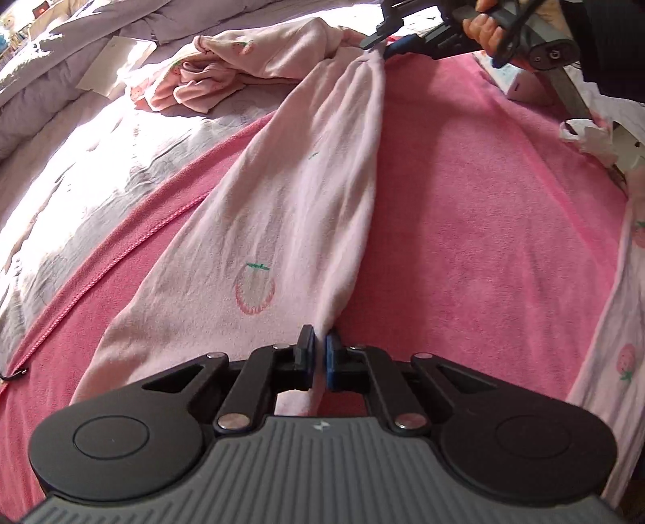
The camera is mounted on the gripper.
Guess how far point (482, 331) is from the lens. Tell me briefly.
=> 6.8 in or so.
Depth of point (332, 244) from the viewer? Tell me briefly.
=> Looks like 7.0 in.
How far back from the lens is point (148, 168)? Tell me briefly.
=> It's 10.9 in away.
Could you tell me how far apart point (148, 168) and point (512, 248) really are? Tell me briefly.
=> They're about 14.0 in apart.
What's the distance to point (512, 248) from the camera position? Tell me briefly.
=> The depth is 7.8 in.
